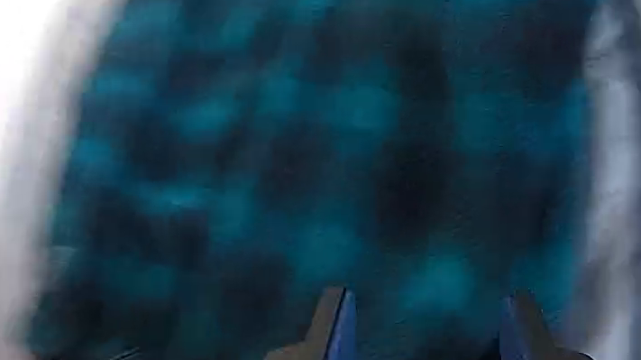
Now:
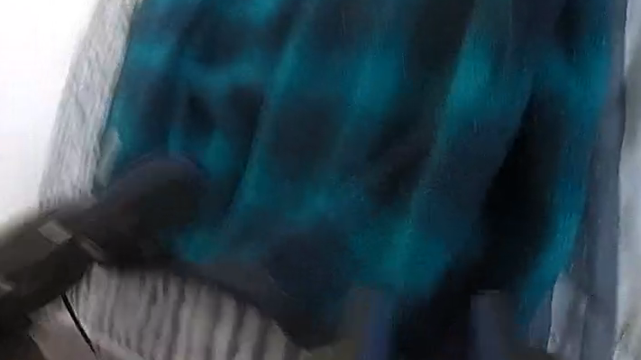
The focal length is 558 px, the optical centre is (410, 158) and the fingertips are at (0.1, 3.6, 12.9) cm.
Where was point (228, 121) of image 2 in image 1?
[169, 246]
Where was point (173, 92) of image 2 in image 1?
[116, 201]
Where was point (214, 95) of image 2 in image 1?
[155, 213]
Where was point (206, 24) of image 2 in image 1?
[151, 130]
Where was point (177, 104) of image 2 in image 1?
[119, 215]
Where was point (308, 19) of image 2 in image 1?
[256, 149]
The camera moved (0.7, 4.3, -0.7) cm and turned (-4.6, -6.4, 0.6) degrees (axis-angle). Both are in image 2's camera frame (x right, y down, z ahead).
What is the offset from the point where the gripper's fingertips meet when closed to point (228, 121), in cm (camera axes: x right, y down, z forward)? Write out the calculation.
Match in image 1: (169, 246)
Lens distortion: too large to triangulate
Depth by eye ≈ 27.5 cm
Right of the camera ≈ -9.3 cm
Down from the camera ≈ -1.9 cm
Offset = (right, down, depth) − fingertips = (-9.3, -1.9, 27.5) − (0.1, 3.6, 12.9) = (-9.4, -5.5, 14.6) cm
Would closing now pinch that exact spot? no
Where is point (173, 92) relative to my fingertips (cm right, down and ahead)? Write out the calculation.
Match in image 1: (116, 201)
Lens distortion: too large to triangulate
Depth by eye ≈ 30.7 cm
Right of the camera ≈ -14.0 cm
Down from the camera ≈ -3.9 cm
Offset = (right, down, depth) − fingertips = (-14.0, -3.9, 30.7) − (0.1, 3.6, 12.9) = (-14.1, -7.5, 17.8) cm
Would closing now pinch that exact spot? no
